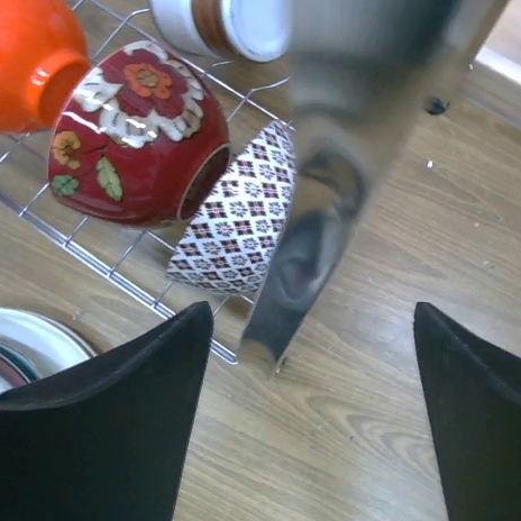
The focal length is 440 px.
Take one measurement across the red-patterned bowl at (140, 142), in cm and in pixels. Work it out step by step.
Actual span ≈ 9.9 cm
Opposite edges: (90, 215), (192, 70)
Apparent span = √((192 − 90)² + (215 − 70)²) = 177 px
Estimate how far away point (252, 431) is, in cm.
33.8
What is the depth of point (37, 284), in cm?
34.8
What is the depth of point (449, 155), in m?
0.383
